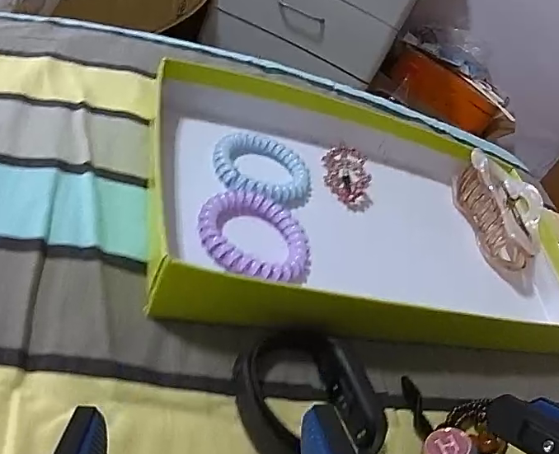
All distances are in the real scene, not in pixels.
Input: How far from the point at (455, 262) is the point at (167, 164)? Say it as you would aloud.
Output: Eighteen centimetres.
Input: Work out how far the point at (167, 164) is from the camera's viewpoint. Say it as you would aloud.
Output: Twenty-five centimetres.
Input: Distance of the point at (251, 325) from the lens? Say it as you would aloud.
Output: Twenty centimetres.
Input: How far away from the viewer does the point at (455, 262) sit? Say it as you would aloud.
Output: Thirty centimetres.
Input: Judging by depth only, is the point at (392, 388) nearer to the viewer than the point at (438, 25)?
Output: Yes.
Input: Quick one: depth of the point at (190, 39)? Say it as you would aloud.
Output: One hundred nine centimetres.
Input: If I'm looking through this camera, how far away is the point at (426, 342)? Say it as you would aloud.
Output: Twenty-four centimetres.
